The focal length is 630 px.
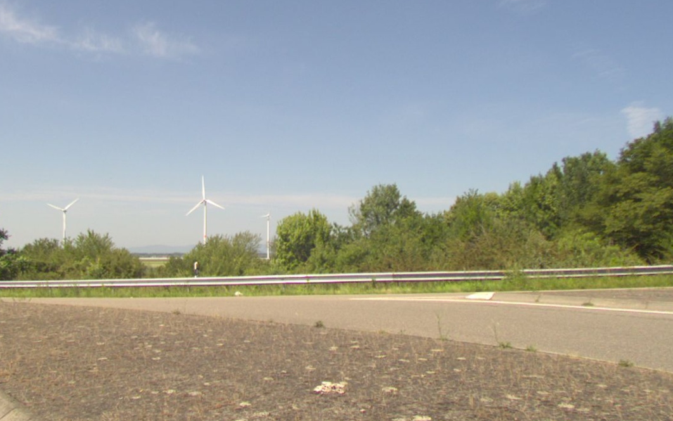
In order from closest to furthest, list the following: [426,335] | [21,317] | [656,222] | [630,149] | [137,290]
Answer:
[426,335], [21,317], [137,290], [656,222], [630,149]

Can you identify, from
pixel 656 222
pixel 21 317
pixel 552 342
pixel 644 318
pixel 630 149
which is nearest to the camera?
pixel 552 342

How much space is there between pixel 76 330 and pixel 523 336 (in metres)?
6.54

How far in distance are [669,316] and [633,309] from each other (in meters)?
1.00

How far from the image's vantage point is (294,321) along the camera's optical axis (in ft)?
36.7

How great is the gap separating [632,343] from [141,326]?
6816mm

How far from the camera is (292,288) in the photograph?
22.2 metres

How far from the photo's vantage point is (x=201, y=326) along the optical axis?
9.33m

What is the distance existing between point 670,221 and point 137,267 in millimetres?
27156

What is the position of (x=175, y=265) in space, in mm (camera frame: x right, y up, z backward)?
(-14784, -4961, -56325)

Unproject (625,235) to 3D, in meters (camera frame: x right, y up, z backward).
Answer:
(15.16, -1.33, -36.24)

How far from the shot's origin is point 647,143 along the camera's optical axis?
35.9 meters

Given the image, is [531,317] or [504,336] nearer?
[504,336]

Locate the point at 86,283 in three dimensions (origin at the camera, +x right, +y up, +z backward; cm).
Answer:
(-1259, -353, -3032)

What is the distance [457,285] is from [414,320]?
10986 mm

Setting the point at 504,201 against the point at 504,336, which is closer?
the point at 504,336

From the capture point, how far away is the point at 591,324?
1078 cm

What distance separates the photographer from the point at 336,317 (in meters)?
11.8

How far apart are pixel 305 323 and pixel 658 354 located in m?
5.19

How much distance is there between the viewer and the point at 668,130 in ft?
117

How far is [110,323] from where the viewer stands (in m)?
9.69

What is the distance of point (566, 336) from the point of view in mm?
9478

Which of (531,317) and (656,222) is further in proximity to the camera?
(656,222)
